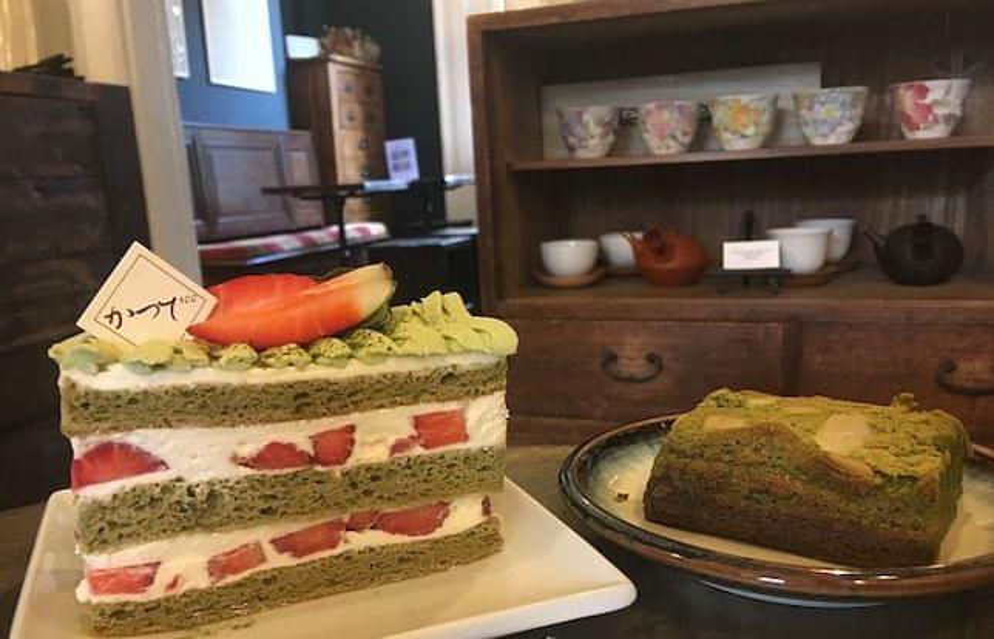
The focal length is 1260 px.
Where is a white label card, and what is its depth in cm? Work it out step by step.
Location: (145, 301)
Edge pixels: (79, 317), (212, 295)
Size in pixels = sqrt((212 - 79)^2 + (317 - 295)^2) = 135 px
True size: about 3.0 cm
Distance = focal length * true size / size in pixels = 1260 * 3.0 / 135 = 28.0 cm
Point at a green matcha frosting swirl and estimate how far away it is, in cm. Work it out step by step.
Location: (335, 352)
Edge pixels: (57, 361), (511, 329)
Size in pixels = sqrt((511 - 57)^2 + (361 - 329)^2) = 455 px
True size: about 10.3 cm
Distance = focal length * true size / size in pixels = 1260 * 10.3 / 455 = 28.5 cm
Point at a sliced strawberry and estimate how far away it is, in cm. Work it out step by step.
Location: (300, 311)
Edge pixels: (190, 334), (392, 287)
Size in pixels = sqrt((392 - 190)^2 + (334 - 287)^2) = 207 px
True size: about 4.7 cm
Distance = focal length * true size / size in pixels = 1260 * 4.7 / 207 = 28.6 cm
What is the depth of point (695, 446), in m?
0.302
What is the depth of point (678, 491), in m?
0.304
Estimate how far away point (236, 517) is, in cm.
28.1
